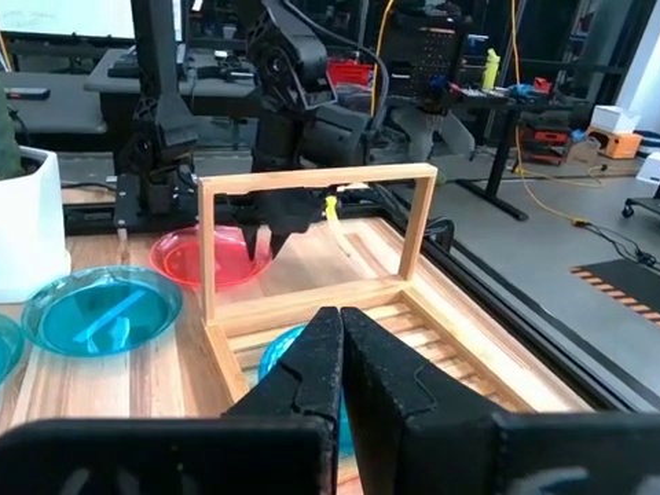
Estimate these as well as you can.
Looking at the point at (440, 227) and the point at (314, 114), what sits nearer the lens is the point at (314, 114).
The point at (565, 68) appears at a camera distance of 4.618 metres.
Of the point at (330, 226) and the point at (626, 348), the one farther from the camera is the point at (626, 348).
